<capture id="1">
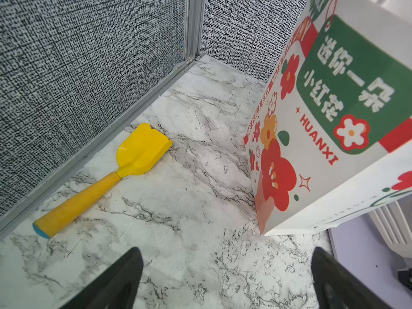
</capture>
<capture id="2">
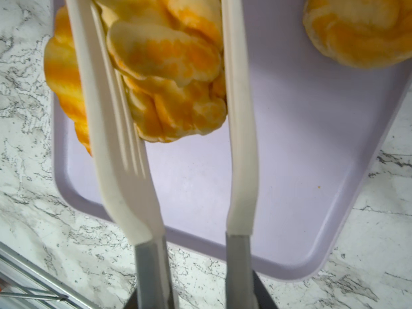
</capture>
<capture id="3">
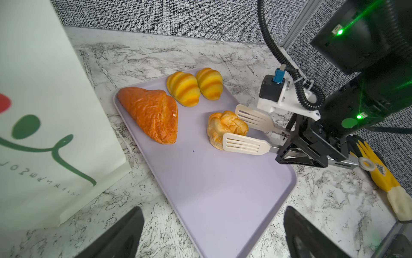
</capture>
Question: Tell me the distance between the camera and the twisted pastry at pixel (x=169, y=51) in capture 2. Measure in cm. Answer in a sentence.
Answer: The twisted pastry at pixel (x=169, y=51) in capture 2 has a depth from the camera of 7.6 centimetres.

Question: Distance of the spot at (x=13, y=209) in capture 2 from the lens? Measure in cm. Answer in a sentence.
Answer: The z-distance from the camera to the spot at (x=13, y=209) in capture 2 is 26.5 centimetres.

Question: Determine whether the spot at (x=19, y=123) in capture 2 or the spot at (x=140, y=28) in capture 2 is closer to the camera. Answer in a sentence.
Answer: Between the spot at (x=19, y=123) in capture 2 and the spot at (x=140, y=28) in capture 2, the one closer to the camera is the spot at (x=140, y=28) in capture 2.

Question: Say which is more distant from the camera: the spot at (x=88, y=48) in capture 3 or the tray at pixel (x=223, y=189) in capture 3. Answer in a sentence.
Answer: Measured from the camera, the farther of the spot at (x=88, y=48) in capture 3 and the tray at pixel (x=223, y=189) in capture 3 is the spot at (x=88, y=48) in capture 3.

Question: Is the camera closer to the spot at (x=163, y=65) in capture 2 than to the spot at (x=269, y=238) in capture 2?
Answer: yes

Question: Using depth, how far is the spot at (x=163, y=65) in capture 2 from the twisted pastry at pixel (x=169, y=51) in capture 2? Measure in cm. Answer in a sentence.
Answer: The segment joining the spot at (x=163, y=65) in capture 2 and the twisted pastry at pixel (x=169, y=51) in capture 2 has a length of 0.5 centimetres.

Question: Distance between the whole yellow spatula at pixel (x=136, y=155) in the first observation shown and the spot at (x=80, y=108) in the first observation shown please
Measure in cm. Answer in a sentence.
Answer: Measured in 3D, the distance from the whole yellow spatula at pixel (x=136, y=155) in the first observation shown to the spot at (x=80, y=108) in the first observation shown is 13.6 centimetres.

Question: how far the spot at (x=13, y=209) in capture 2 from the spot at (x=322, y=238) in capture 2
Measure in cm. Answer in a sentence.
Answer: The spot at (x=13, y=209) in capture 2 and the spot at (x=322, y=238) in capture 2 are 34.0 centimetres apart.

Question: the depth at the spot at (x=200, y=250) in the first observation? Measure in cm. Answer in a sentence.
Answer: The spot at (x=200, y=250) in the first observation appears at a camera distance of 25.2 centimetres.

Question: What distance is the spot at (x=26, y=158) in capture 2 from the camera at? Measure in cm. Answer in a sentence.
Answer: Measured from the camera, the spot at (x=26, y=158) in capture 2 is 24.1 centimetres away.

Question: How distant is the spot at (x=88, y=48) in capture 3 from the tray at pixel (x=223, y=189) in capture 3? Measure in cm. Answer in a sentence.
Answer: The real-world distance between the tray at pixel (x=223, y=189) in capture 3 and the spot at (x=88, y=48) in capture 3 is approximately 43.7 centimetres.

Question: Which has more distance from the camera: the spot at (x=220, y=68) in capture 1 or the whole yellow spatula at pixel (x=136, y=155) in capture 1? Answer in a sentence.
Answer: Out of the whole yellow spatula at pixel (x=136, y=155) in capture 1 and the spot at (x=220, y=68) in capture 1, the one further from the camera is the spot at (x=220, y=68) in capture 1.

